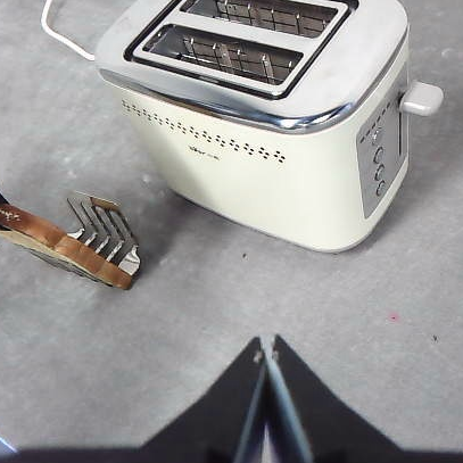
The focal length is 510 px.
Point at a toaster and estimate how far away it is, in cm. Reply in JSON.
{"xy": [258, 150], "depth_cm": 37.6}
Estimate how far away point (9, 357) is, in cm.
50.3
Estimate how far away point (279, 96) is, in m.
0.353
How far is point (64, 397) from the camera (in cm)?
46.8
